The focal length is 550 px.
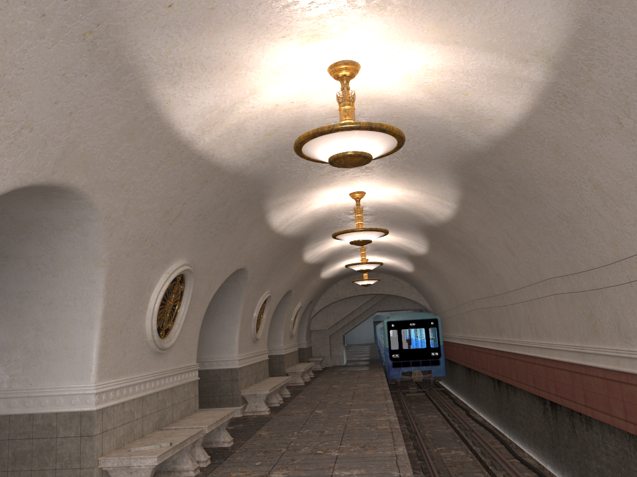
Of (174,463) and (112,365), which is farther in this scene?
(174,463)

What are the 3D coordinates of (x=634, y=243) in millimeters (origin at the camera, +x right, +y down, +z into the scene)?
(3034, 45, 5302)

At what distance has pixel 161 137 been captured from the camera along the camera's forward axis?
16.2 feet

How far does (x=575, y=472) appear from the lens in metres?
8.33

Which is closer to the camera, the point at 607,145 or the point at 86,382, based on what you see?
the point at 607,145

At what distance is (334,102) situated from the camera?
584 centimetres

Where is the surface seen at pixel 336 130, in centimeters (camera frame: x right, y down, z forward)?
(15, -89, 454)

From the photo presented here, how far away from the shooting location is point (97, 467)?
17.9 ft

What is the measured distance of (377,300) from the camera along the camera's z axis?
25.4 m

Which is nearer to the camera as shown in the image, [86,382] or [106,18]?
[106,18]

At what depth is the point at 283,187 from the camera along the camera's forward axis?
824 centimetres

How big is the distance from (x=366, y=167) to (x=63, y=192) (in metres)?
4.77

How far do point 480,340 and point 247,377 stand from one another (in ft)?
20.0

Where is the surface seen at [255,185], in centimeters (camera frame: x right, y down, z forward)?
(-85, -72, 750)

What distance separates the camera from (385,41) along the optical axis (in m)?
4.65

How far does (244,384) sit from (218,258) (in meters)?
4.32

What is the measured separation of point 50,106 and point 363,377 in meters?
16.1

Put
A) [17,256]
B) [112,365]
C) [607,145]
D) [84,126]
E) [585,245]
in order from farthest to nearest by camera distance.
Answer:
[585,245] → [112,365] → [17,256] → [607,145] → [84,126]

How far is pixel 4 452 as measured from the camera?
5494 mm

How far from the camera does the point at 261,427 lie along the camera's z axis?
974 cm

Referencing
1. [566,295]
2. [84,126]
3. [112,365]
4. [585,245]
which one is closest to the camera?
[84,126]

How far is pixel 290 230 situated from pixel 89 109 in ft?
23.1

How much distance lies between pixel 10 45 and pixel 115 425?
4.19m
